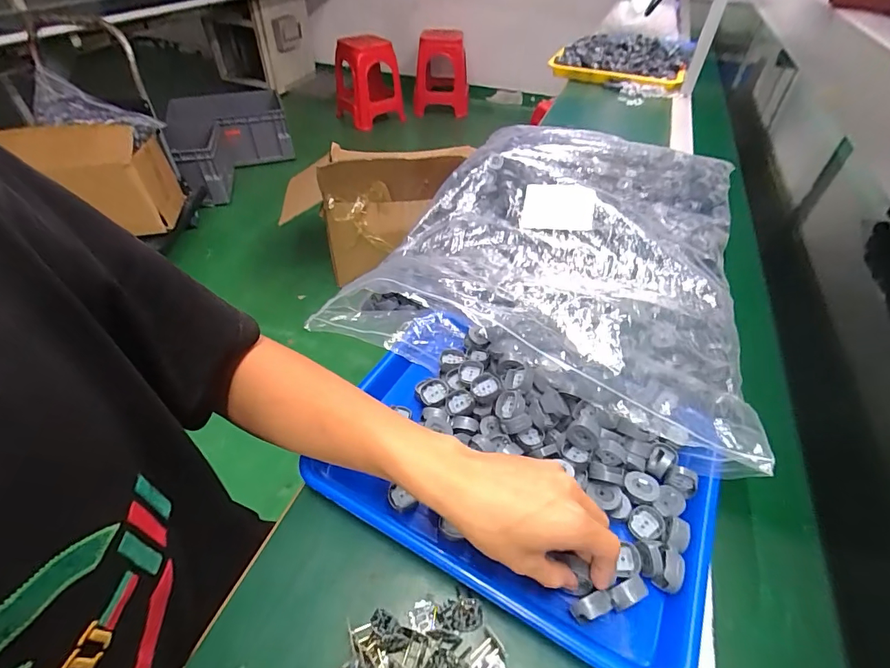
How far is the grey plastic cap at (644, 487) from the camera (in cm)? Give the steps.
Edges: (624, 486), (660, 486)
Physical span ≈ 3.1 cm
Span in pixels = 660 - 624 = 36 px
Focal length ≈ 420 px
Depth = focal length · physical span / span in pixels = 420 · 3.1 / 36 = 36.2 cm
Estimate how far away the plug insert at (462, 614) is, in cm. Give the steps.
Edges: (435, 614), (483, 614)
Physical span ≈ 3.5 cm
Span in pixels = 483 - 435 = 48 px
Depth = focal length · physical span / span in pixels = 420 · 3.5 / 48 = 30.6 cm
